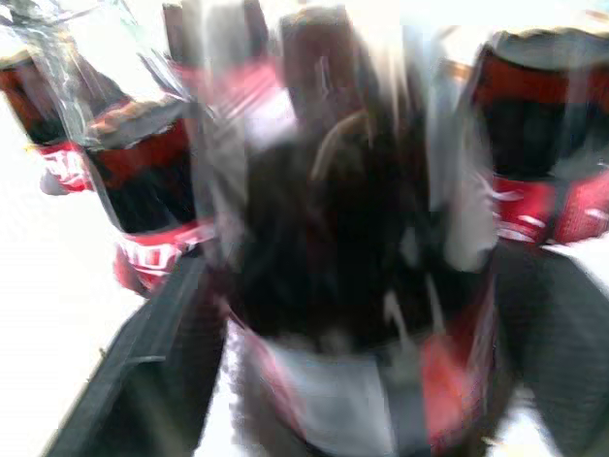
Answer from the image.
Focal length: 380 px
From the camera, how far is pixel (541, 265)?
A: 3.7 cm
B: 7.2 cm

B: 7.2 cm

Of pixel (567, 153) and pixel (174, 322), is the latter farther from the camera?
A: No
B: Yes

A: No

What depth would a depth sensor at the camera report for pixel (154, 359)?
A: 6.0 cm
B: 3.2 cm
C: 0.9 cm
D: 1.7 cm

A: 6.0 cm

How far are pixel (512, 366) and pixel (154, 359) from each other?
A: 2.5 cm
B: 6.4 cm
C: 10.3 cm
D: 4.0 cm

B: 6.4 cm

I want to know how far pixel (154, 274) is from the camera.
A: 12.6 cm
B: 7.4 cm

A: 12.6 cm

